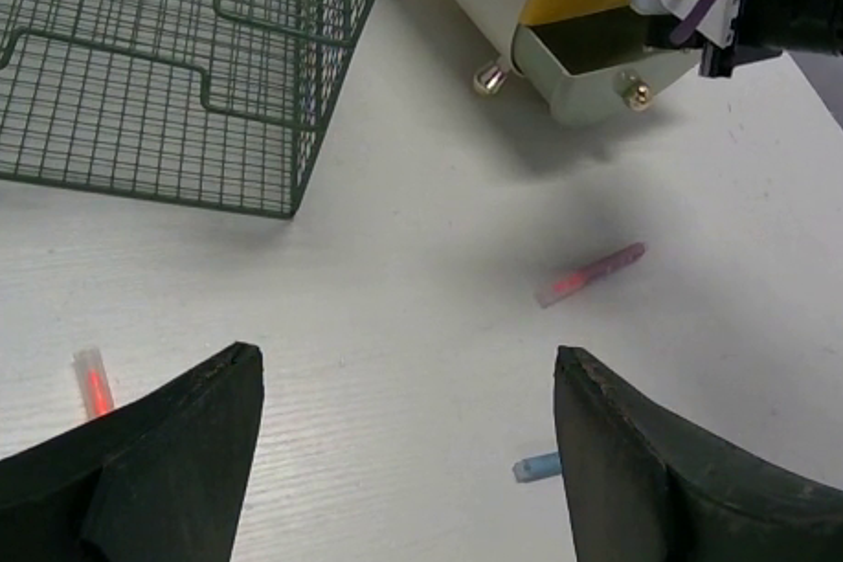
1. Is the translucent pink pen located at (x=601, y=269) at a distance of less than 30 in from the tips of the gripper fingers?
Yes.
